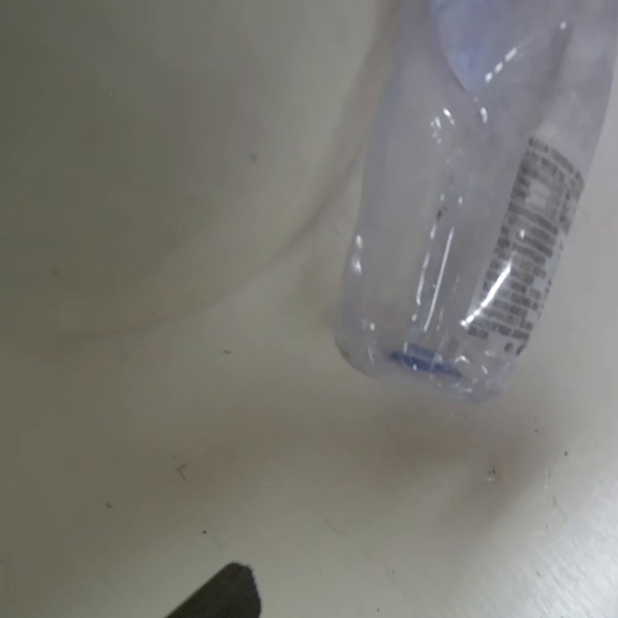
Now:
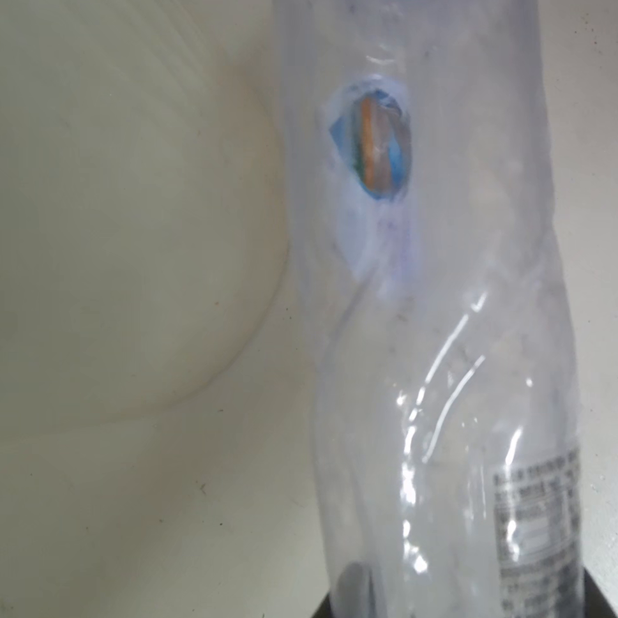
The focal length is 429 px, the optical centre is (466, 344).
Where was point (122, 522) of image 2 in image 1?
[47, 495]
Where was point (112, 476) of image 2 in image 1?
[37, 421]
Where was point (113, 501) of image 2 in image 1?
[36, 460]
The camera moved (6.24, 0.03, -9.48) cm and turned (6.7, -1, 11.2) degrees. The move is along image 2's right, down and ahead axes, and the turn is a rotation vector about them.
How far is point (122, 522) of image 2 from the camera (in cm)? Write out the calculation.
Match in image 1: (47, 495)
Lens distortion: small, but non-square pixels can throw off triangulation
Depth ≈ 23.6 cm
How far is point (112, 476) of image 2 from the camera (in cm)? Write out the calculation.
Match in image 1: (37, 421)
Lens distortion: small, but non-square pixels can throw off triangulation
Depth ≈ 23.8 cm
